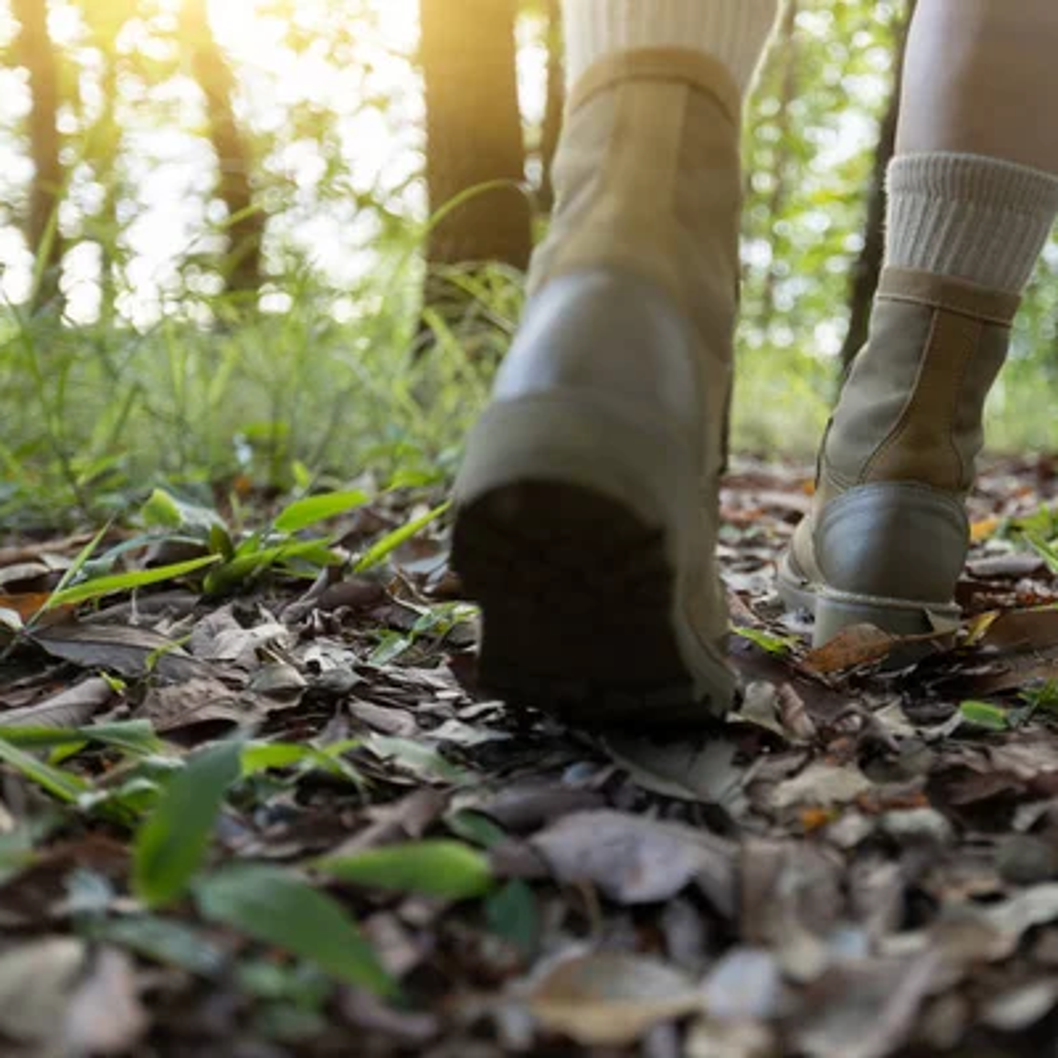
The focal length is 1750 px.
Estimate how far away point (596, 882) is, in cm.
59.8
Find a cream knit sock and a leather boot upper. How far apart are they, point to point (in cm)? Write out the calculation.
Cream knit sock: pixel (969, 218), depth ≈ 85.8 cm
Leather boot upper: pixel (905, 443), depth ≈ 88.7 cm
Difference in the image plane ≈ 11.3 cm
Depth difference = 88.7 - 85.8 = 2.9 cm
Total distance = √(difference in the image plane² + depth difference²) = √(11.3² + 2.9²) = 11.7 cm
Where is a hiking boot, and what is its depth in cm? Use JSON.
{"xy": [617, 413], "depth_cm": 63.5}
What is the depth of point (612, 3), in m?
0.700
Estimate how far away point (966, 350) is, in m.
0.886
